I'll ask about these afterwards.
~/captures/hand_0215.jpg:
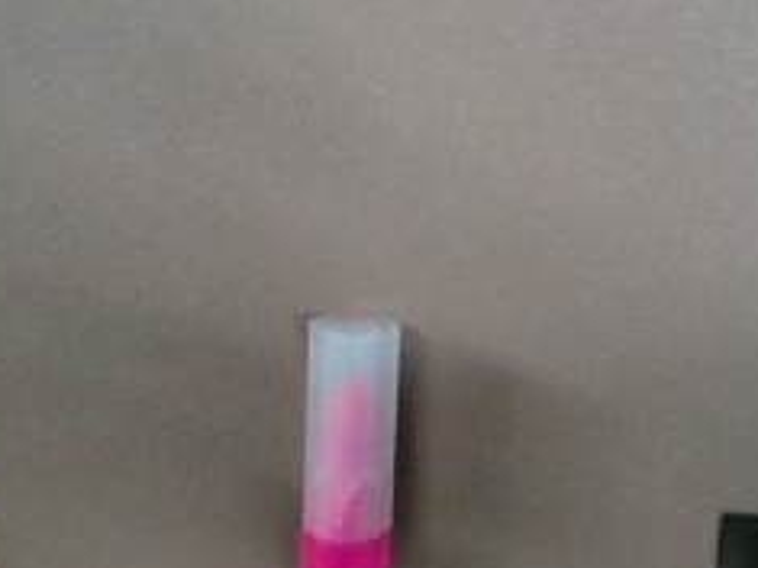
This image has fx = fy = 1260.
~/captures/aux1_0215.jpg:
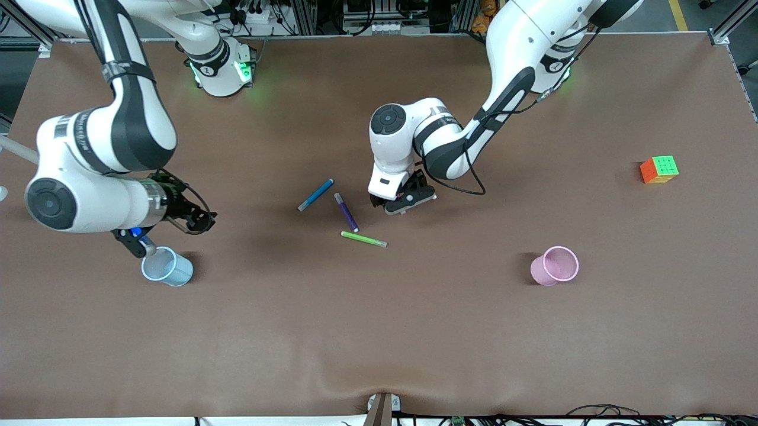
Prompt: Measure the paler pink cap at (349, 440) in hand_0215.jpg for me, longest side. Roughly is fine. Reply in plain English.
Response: About 4cm, I think.

